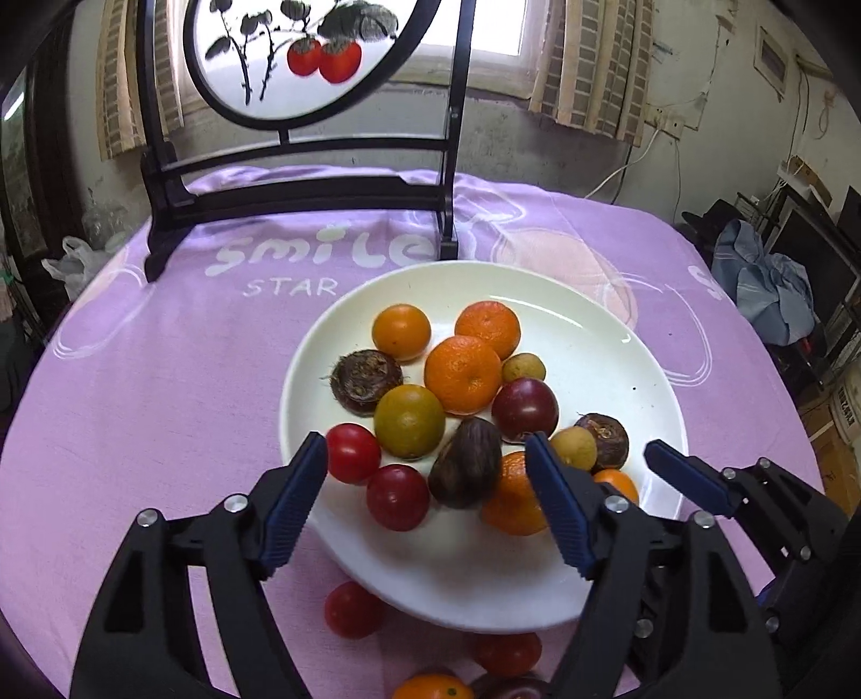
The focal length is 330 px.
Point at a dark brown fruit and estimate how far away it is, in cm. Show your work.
Pixel: (466, 463)
Edges: (441, 450), (499, 481)
Size in the image = √((499 - 441)² + (481 - 450)²) = 66 px
True size ≈ 2.9 cm
Depth = focal length · true size / size in the image = 330 · 2.9 / 66 = 14.5 cm
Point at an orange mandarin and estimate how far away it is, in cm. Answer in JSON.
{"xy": [512, 500], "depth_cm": 13.8}
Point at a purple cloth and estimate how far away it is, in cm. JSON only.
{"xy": [161, 408], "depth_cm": 18.0}
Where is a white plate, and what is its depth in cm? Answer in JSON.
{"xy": [608, 344], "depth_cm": 23.4}
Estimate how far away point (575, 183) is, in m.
0.878
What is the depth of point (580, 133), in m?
0.744
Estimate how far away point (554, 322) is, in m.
0.251
